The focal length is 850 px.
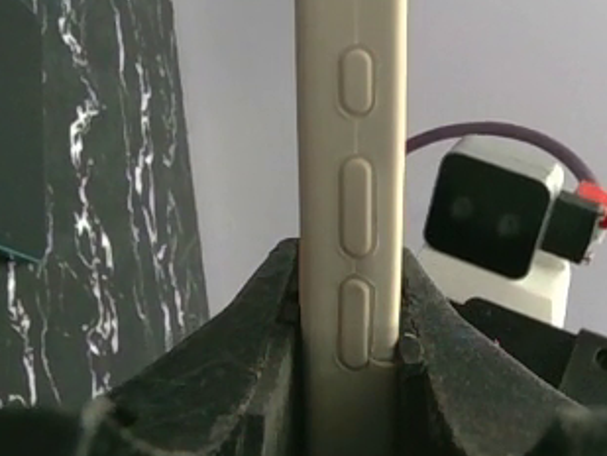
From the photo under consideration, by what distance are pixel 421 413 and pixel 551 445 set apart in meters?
0.047

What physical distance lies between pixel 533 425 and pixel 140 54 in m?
0.645

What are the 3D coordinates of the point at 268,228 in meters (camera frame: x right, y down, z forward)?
(-0.031, 0.000, 0.808)

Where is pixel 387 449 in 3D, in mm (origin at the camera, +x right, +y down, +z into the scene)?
(10, 26, 104)

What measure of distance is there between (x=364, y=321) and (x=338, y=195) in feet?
0.051

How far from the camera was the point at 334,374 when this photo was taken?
102 millimetres

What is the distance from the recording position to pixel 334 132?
94 millimetres

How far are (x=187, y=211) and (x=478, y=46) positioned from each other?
1.001ft

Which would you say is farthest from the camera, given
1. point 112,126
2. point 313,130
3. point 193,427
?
point 112,126

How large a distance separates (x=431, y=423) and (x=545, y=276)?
0.242 metres

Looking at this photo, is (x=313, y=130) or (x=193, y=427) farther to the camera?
(x=313, y=130)

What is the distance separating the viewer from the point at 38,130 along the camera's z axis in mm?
476

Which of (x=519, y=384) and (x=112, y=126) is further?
(x=112, y=126)

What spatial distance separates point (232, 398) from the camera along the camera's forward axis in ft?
0.274

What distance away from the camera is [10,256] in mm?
434

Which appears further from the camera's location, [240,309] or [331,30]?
[240,309]

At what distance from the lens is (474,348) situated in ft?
0.317

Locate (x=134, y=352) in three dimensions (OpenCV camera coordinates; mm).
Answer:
(-114, 84, 598)

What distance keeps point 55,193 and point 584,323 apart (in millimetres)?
482

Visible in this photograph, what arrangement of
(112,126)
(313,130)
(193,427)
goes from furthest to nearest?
(112,126) > (313,130) > (193,427)

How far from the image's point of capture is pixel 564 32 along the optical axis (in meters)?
0.758

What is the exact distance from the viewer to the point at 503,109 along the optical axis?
2.522 feet

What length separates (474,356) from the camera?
0.095m
